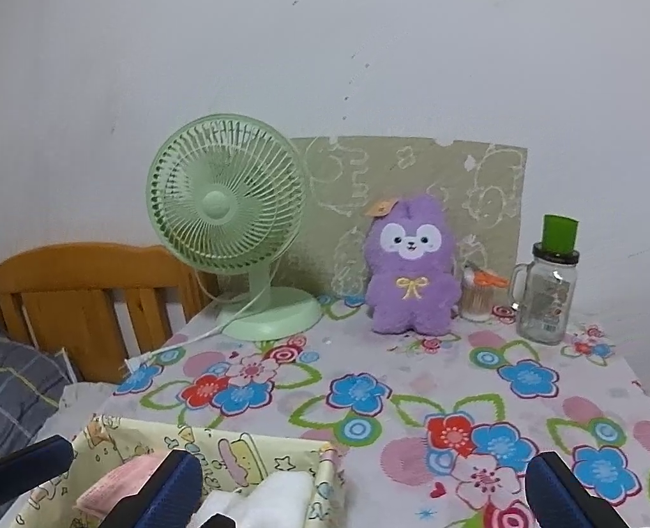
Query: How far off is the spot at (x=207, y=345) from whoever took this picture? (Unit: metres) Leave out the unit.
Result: 0.567
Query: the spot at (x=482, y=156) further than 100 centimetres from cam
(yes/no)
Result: No
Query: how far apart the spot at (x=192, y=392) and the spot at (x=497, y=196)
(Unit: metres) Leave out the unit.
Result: 0.553
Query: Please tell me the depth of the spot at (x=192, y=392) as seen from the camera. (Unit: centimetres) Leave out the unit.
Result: 45.3
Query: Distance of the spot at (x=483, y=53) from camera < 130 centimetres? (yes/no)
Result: Yes
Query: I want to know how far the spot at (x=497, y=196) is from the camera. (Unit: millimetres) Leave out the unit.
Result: 611
